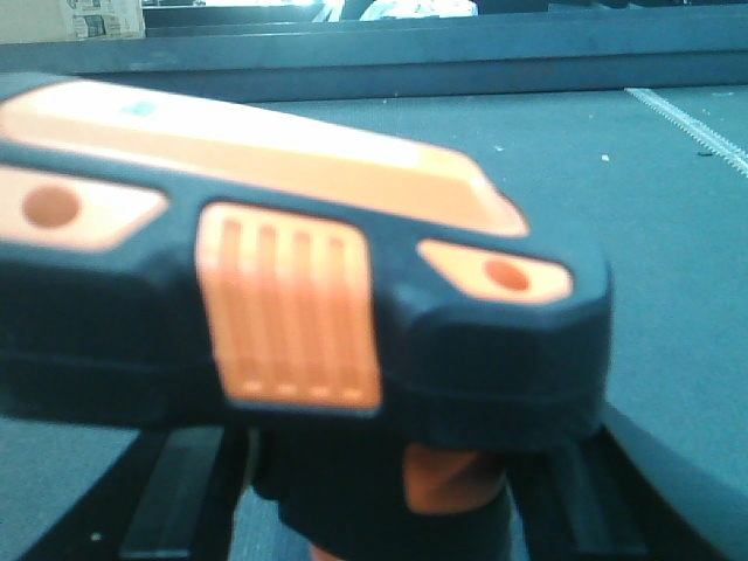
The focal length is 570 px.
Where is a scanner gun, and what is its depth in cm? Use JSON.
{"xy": [305, 293], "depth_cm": 6.0}
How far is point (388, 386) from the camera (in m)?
0.063
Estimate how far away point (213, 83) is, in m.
0.707
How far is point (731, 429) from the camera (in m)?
0.263
